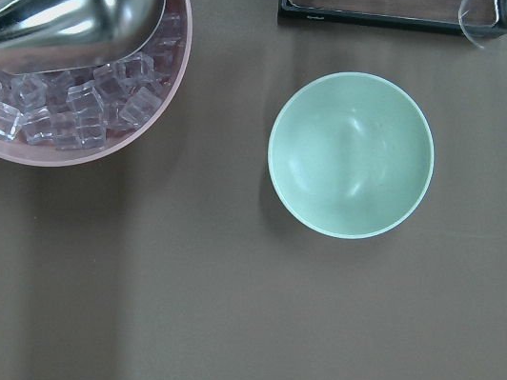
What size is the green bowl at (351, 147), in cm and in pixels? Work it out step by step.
Physical span: about 13.6 cm
Opposite edges: (350, 72), (350, 238)
Span in pixels = 238 - 72 = 166 px
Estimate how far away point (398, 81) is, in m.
0.417
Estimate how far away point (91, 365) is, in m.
0.403
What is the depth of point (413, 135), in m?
0.371
